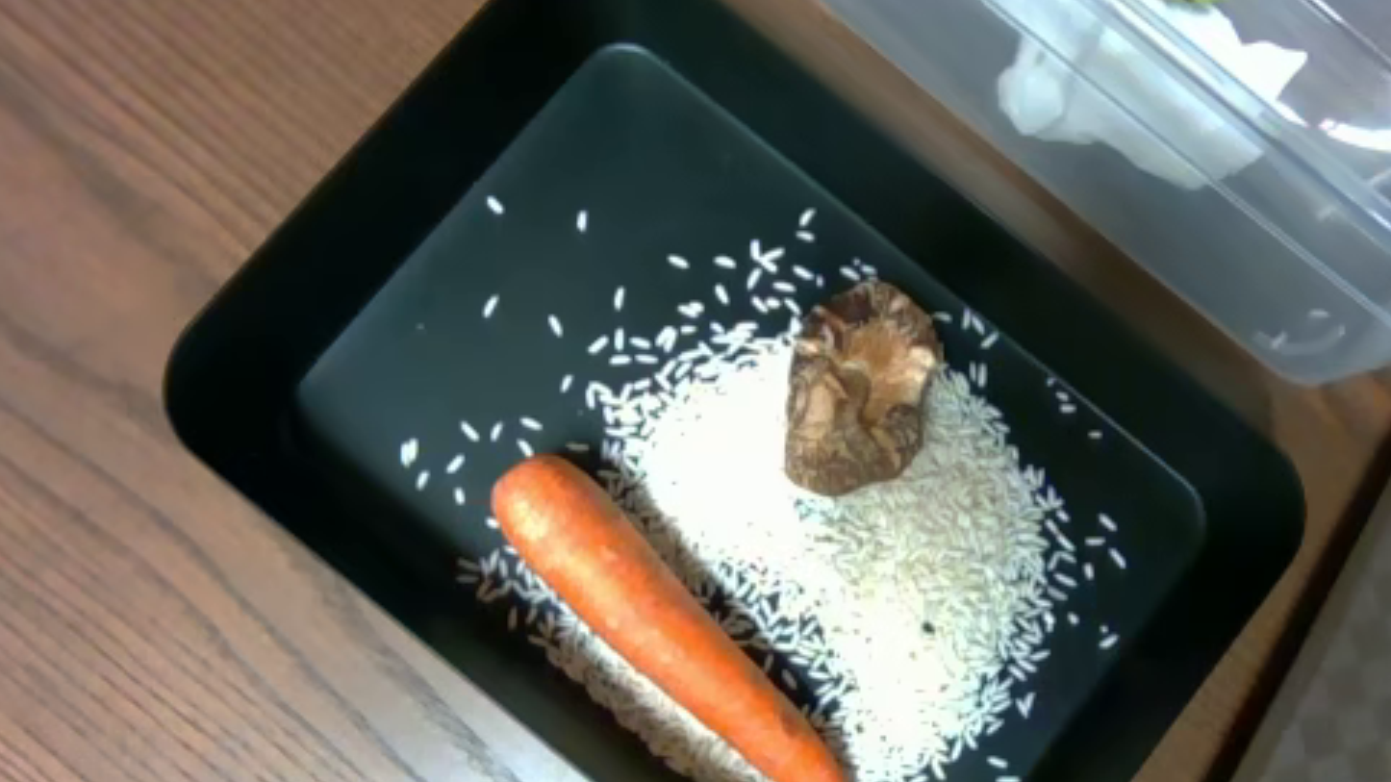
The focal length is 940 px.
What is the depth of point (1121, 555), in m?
0.291
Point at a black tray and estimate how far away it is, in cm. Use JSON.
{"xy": [610, 105], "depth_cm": 29.6}
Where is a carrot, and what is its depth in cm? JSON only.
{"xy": [572, 535], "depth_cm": 25.3}
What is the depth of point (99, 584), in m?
0.275
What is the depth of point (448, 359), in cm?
28.5
